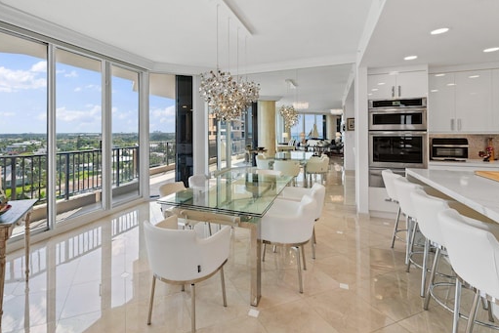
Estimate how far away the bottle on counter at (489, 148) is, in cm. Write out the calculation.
Opposite edges: (491, 137), (488, 161)
True span ≈ 38.5 cm
Apparent span = √((491 - 488)² + (161 - 137)²) = 24 px
Focal length ≈ 250 px
Distance = focal length × true span / apparent span = 250 × 38.5 / 24 = 401.0 cm
